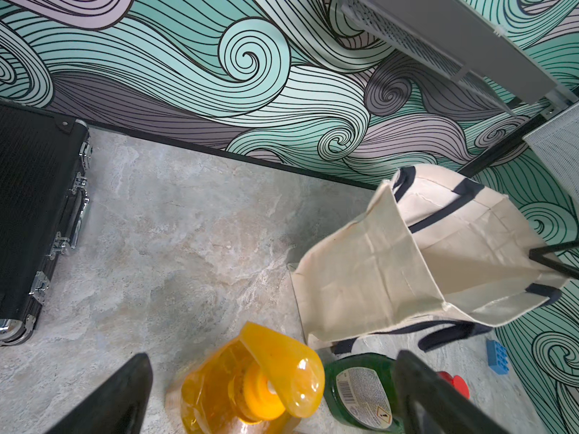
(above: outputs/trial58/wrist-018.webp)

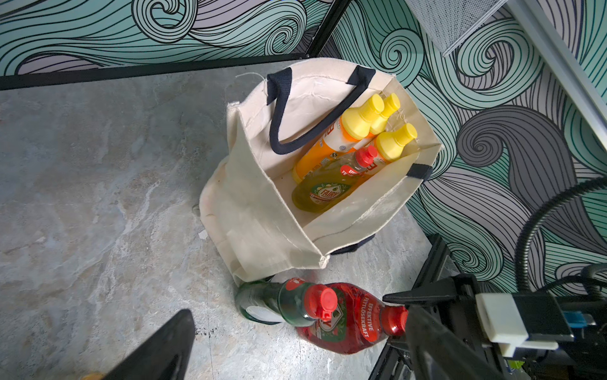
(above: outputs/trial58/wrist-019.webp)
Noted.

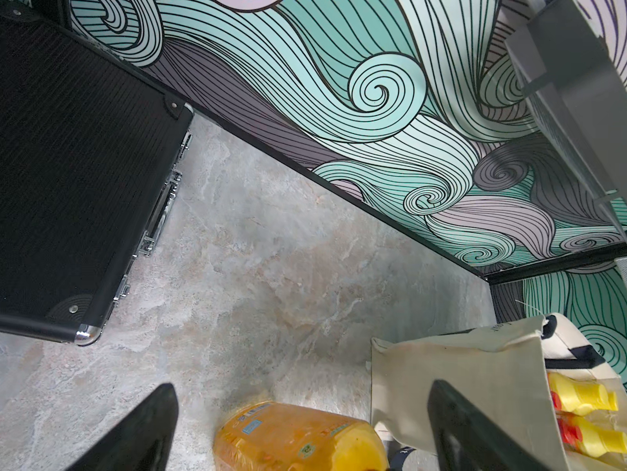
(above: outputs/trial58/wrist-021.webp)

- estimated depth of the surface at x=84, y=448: 23.7cm
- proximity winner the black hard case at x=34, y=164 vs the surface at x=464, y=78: The black hard case at x=34, y=164
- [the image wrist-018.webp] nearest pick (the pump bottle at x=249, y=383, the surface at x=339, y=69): The pump bottle at x=249, y=383
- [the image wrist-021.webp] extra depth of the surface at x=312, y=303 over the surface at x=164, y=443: 36.5cm
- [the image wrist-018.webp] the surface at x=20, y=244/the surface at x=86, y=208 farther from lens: The surface at x=86, y=208
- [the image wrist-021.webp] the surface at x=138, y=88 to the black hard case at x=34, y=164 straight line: 14.5cm
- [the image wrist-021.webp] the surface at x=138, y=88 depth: 32.2cm
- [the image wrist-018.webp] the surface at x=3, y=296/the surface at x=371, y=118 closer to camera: The surface at x=3, y=296
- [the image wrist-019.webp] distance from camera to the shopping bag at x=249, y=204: 21.5cm
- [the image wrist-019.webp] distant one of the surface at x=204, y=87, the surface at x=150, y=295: The surface at x=204, y=87
